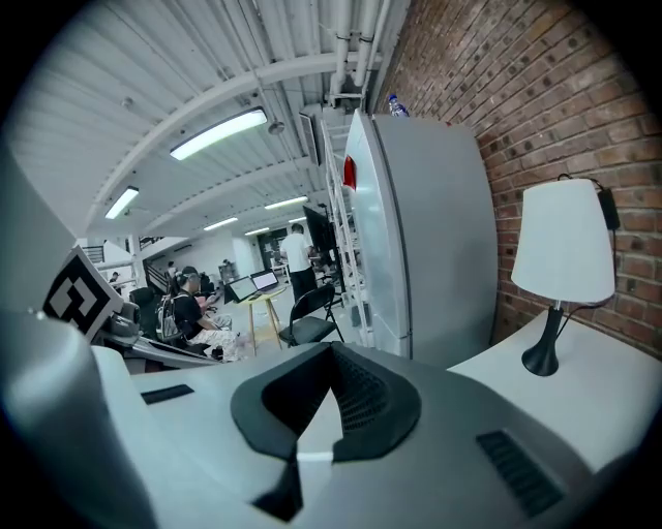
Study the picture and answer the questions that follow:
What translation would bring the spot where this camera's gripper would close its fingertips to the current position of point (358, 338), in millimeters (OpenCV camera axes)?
(293, 745, 1497)

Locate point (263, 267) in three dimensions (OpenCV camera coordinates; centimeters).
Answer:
(-189.3, 4.6, 408.8)

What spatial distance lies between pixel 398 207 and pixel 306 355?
49.0cm

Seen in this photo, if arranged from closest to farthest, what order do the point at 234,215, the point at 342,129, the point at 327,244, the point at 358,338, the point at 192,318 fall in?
the point at 342,129, the point at 192,318, the point at 358,338, the point at 327,244, the point at 234,215

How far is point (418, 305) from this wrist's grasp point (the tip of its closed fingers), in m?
0.500

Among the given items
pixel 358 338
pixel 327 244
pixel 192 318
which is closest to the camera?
pixel 192 318

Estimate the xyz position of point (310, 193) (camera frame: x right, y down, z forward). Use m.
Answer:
(-0.560, -1.886, 3.870)

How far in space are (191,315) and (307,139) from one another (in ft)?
8.280

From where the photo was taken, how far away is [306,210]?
2.132 meters

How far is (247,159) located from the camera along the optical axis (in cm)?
226.2

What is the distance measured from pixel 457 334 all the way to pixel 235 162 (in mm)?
3523

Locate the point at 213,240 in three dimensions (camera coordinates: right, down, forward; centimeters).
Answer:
(-337.3, -71.9, 380.3)

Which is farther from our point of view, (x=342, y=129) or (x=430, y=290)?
(x=342, y=129)

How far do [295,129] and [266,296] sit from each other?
2361 mm

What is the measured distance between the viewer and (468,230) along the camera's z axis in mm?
468

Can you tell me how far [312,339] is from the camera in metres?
1.104

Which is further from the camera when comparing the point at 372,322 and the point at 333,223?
the point at 333,223

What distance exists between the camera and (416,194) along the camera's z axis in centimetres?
44.7

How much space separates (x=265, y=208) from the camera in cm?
380.2

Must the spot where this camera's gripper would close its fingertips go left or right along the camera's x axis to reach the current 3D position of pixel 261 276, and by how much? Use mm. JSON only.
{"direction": "left", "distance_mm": 791}

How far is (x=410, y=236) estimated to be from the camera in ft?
1.518

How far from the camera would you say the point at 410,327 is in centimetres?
50.6

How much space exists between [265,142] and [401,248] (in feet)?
8.927

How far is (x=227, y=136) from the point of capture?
1563 millimetres

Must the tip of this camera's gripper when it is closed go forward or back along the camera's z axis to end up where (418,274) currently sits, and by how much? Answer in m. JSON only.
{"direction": "forward", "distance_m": 0.373}

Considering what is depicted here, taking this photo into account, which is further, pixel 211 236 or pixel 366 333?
pixel 211 236

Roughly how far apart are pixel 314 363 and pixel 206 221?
17.034 feet
